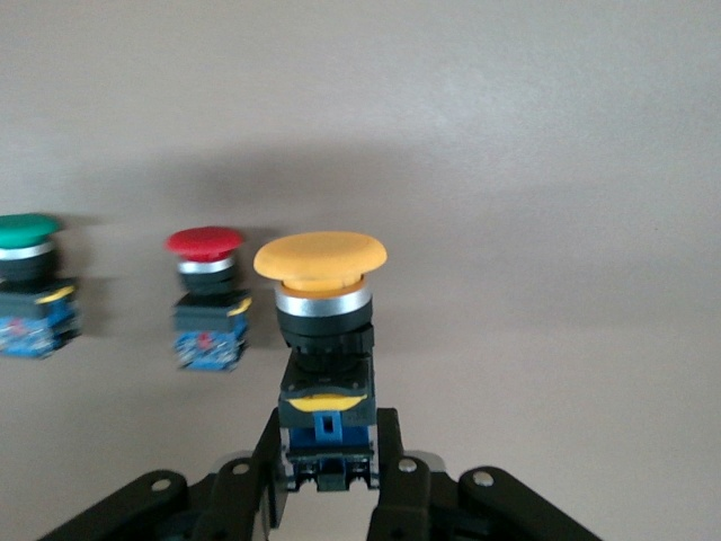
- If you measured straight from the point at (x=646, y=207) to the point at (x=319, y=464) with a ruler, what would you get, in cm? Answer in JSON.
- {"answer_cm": 22.6}
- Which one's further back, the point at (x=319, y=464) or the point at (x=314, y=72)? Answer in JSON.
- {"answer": "point at (x=314, y=72)"}
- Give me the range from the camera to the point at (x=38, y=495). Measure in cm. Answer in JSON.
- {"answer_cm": 31.4}
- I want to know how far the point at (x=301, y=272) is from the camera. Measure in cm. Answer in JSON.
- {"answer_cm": 12.6}
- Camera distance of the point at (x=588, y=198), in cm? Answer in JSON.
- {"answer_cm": 24.4}
